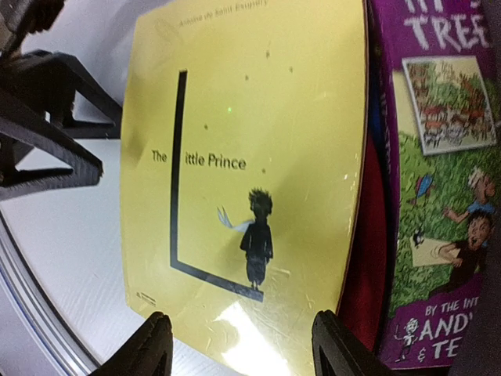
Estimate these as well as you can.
How would the gripper need to translate, in its own coordinates, for its tips to touch the yellow book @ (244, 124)?
left by 0.2 cm, up by 6.1 cm, forward by 5.6 cm
